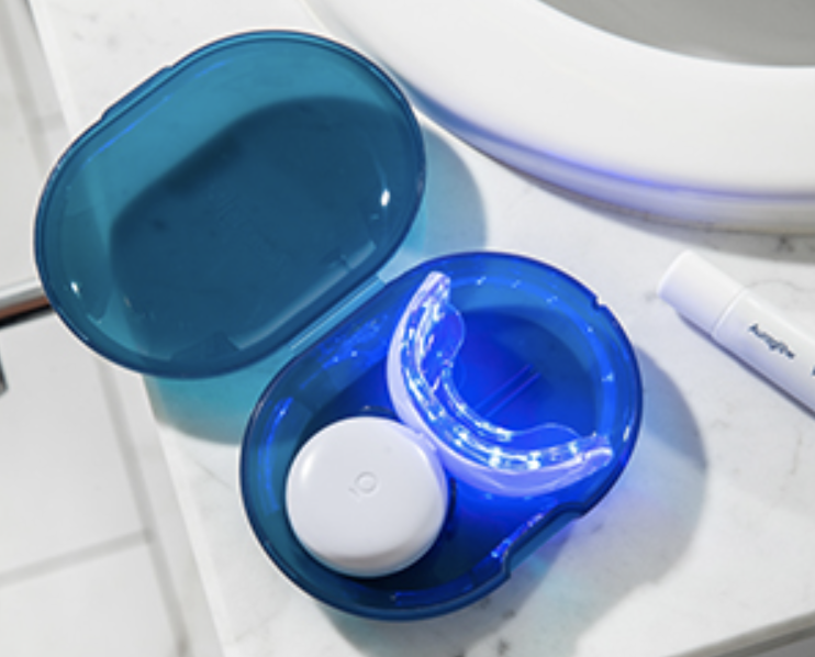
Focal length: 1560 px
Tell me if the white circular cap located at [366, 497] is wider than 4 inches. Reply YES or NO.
NO
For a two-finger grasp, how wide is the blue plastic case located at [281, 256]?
~4.0 inches
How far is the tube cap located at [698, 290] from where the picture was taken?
~16.0 inches
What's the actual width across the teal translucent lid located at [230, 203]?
~4.3 inches
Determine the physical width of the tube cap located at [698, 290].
~0.6 inches
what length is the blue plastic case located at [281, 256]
~6.4 inches
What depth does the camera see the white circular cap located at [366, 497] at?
~15.0 inches
